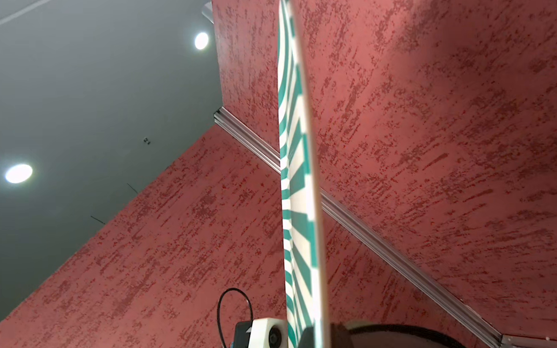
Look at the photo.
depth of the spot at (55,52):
64 in.
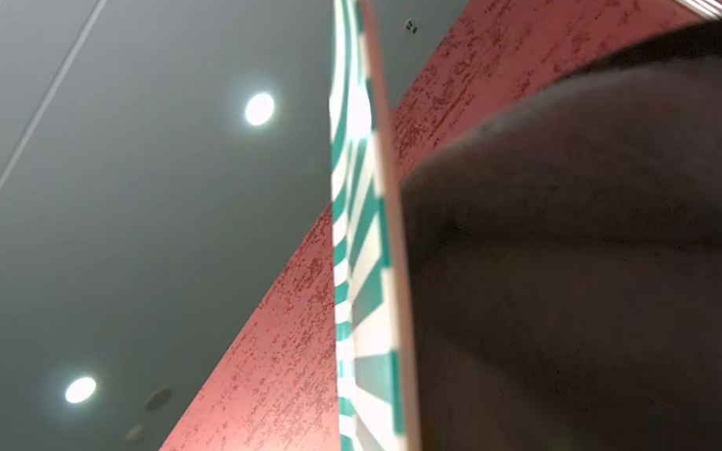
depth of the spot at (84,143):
69 in.
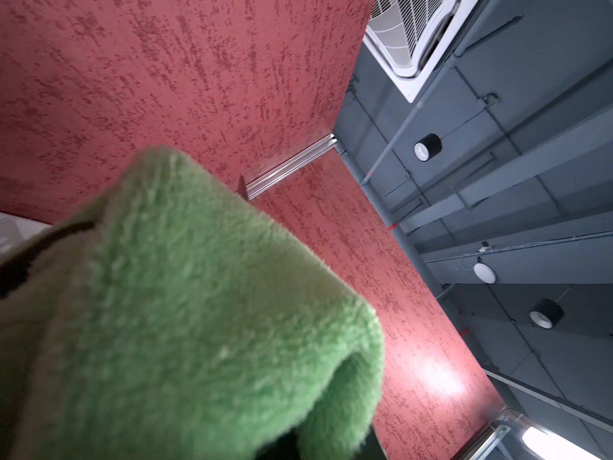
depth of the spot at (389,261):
34 in.
